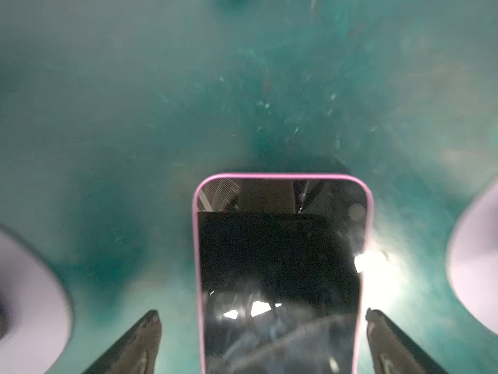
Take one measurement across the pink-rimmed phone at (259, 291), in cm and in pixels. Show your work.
Real span ≈ 7.4 cm
Edges: (197, 291), (362, 291)
Apparent span = 362 − 197 = 165 px
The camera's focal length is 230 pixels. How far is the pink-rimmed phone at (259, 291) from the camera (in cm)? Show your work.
Depth = focal length × real span / apparent span = 230 × 7.4 / 165 = 10.3 cm
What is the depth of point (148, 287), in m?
0.111
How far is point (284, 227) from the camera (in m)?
0.099
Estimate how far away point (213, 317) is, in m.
0.107
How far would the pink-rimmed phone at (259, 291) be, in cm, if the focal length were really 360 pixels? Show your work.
Depth = focal length × real span / apparent span = 360 × 7.4 / 165 = 16.1 cm
